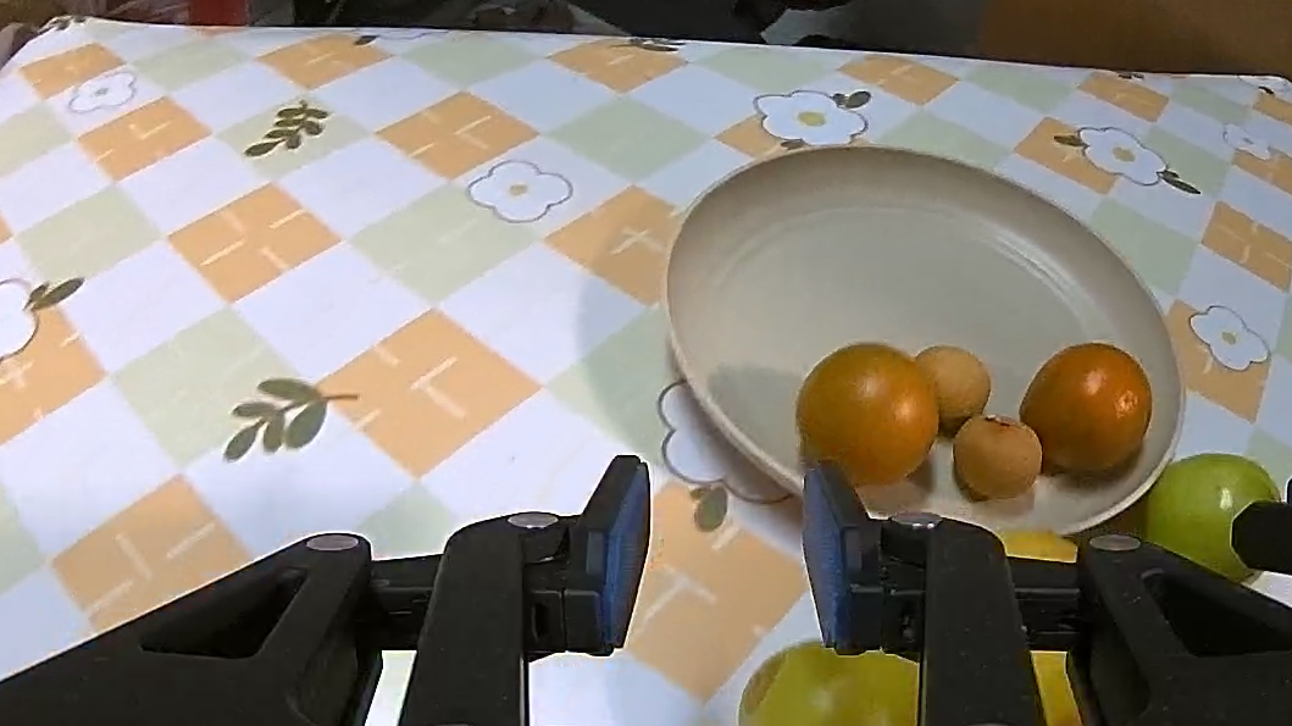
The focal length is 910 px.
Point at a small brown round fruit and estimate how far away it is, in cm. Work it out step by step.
Pixel: (996, 454)
Opposite edges: (997, 417), (997, 498)
Size in pixels = 498 − 417 = 81 px
Actual size ≈ 2.6 cm
Depth = focal length × actual size ÷ size in pixels = 910 × 2.6 ÷ 81 = 29.2 cm
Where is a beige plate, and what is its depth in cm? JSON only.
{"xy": [805, 256], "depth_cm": 36.3}
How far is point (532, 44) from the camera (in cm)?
48.5
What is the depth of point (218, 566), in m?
0.23
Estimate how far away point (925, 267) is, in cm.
37.0
